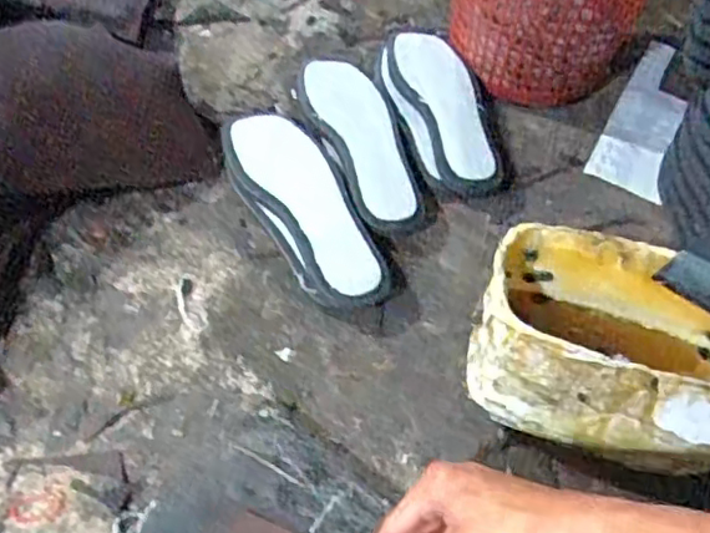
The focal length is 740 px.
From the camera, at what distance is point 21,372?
1.835ft

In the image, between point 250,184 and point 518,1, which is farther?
point 518,1

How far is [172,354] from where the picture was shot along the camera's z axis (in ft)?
1.94

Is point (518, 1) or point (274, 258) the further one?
point (518, 1)

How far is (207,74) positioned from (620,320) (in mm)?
511

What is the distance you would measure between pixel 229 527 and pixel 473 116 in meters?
0.49

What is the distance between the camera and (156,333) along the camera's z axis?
0.60m

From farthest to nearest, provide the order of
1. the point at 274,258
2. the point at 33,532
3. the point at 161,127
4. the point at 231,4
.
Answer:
the point at 231,4 → the point at 161,127 → the point at 274,258 → the point at 33,532

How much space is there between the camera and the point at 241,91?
32.27 inches

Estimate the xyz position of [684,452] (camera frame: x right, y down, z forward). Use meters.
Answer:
(0.233, 0.132, 0.527)

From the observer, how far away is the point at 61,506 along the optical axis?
505 mm

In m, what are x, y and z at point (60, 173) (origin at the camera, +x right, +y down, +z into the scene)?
(-0.269, -0.085, 0.664)

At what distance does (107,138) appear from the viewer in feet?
2.29

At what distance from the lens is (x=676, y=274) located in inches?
20.06

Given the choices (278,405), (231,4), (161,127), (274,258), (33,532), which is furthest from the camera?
(231,4)

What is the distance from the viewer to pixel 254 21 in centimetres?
91.2

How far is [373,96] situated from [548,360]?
397 millimetres

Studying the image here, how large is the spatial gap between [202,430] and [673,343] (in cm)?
37.6

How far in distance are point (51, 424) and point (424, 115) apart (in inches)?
19.08

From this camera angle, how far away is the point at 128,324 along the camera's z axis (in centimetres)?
60.8

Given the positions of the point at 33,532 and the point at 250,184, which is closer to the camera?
the point at 33,532

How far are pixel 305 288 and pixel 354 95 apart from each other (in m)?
0.25

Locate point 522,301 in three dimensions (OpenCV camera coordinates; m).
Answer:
(0.140, 0.030, 0.620)
